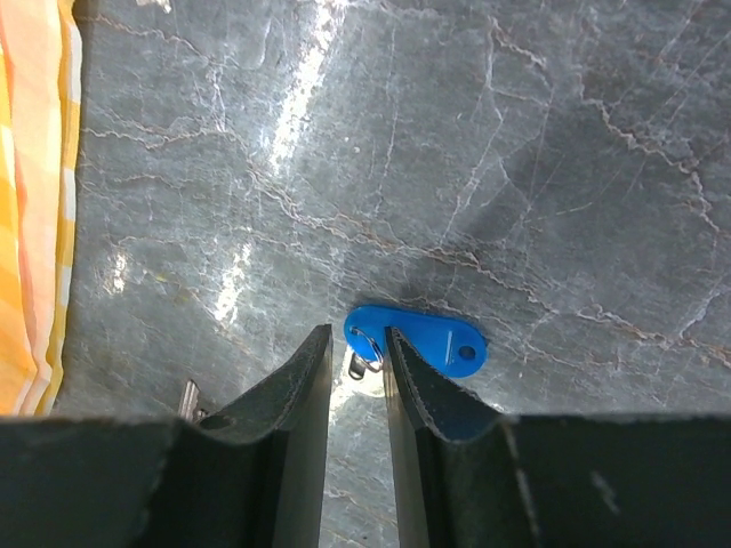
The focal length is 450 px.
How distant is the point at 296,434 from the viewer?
0.079m

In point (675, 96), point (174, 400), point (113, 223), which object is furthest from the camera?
point (174, 400)

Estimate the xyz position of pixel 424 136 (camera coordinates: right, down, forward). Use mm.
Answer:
(16, -36, 117)

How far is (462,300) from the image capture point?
0.459ft

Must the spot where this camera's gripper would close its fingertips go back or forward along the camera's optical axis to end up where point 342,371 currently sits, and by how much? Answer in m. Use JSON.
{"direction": "forward", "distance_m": 0.025}

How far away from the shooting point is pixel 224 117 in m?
0.133

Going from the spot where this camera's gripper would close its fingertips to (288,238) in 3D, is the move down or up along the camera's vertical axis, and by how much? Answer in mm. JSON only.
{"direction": "up", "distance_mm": 33}

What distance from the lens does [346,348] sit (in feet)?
0.547

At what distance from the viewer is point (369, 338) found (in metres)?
0.154

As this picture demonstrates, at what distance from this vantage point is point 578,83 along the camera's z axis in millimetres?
100

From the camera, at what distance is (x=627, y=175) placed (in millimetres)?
107

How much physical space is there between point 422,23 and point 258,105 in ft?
0.167

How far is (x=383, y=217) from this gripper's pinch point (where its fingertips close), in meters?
0.042

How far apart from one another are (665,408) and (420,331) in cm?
7.8

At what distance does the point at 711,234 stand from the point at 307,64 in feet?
0.360

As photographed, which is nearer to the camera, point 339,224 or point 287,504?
point 287,504

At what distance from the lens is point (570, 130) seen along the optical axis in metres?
0.106

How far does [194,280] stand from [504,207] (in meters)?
0.118

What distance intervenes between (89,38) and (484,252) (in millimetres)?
135

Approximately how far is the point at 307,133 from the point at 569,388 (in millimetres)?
115

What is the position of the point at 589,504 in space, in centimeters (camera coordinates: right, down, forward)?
(1.5, 1.6, 3.0)

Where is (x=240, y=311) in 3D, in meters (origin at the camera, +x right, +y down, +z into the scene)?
(-0.048, 0.014, 0.175)

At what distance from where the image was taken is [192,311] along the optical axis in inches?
7.25

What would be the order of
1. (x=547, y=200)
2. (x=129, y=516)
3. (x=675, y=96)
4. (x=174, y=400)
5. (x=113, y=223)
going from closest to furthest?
(x=129, y=516)
(x=675, y=96)
(x=547, y=200)
(x=113, y=223)
(x=174, y=400)

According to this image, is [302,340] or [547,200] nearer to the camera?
[547,200]

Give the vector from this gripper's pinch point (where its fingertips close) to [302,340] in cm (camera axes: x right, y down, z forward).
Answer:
(-2.2, 0.5, 2.3)

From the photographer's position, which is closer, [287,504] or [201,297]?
[287,504]
